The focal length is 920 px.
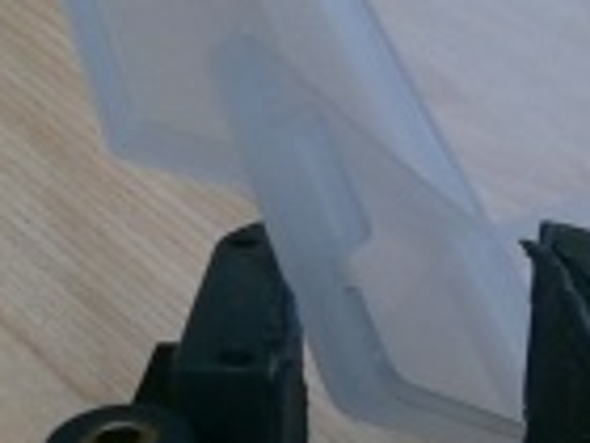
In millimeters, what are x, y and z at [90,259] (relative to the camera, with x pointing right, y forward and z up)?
(-36, 166, -7)

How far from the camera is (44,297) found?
16.1 centimetres

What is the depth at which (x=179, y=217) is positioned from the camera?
0.563 feet

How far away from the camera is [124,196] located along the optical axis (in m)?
0.173

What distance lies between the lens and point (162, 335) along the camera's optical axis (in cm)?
15.8

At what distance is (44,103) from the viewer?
0.185 m

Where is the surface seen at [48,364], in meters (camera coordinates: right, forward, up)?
(-0.041, 0.154, -0.024)

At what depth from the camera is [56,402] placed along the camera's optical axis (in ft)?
0.494

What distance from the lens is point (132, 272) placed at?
165mm

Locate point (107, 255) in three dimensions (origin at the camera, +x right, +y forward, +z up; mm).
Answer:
(-33, 166, -6)

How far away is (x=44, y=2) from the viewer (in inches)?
7.87

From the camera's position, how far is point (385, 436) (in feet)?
0.491
